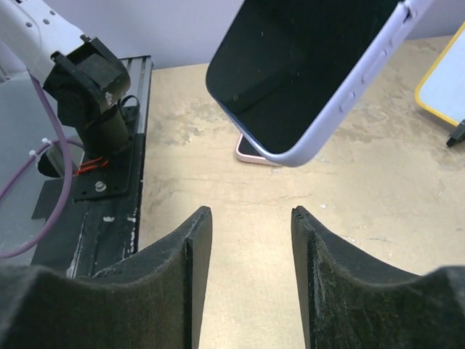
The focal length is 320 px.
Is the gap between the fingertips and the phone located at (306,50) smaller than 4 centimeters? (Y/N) N
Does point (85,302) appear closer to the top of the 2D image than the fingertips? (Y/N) N
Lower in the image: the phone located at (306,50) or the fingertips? the fingertips
